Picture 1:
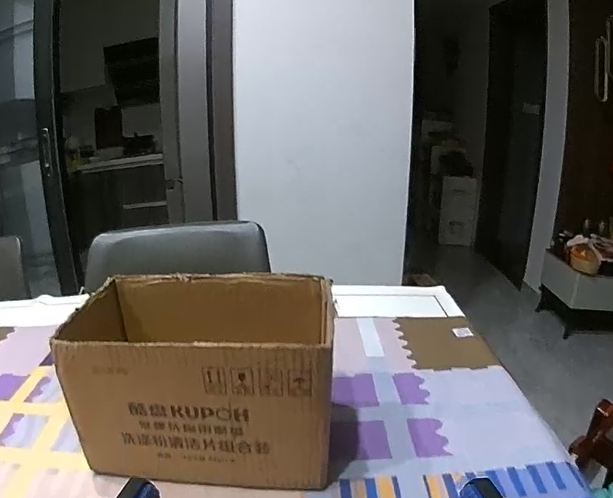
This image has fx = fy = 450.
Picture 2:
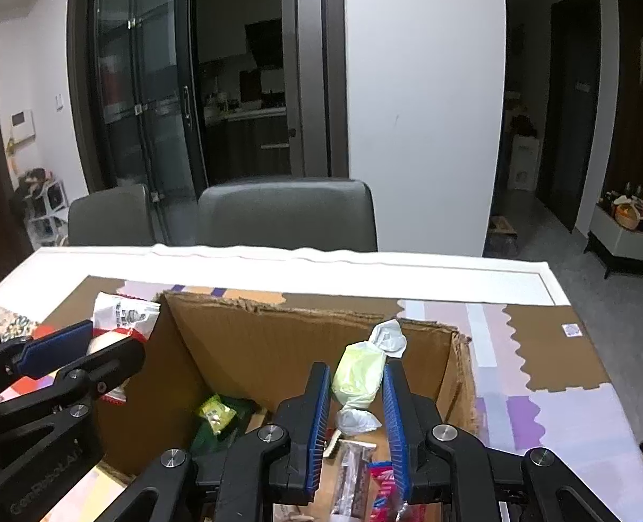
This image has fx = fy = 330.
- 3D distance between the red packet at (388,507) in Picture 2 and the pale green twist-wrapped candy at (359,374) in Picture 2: 0.15 meters
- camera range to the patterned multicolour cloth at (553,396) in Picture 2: 0.28 meters
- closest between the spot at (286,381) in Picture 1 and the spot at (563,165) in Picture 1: the spot at (286,381) in Picture 1
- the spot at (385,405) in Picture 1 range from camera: 0.48 meters
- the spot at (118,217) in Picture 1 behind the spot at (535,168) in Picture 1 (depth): 0.88 meters
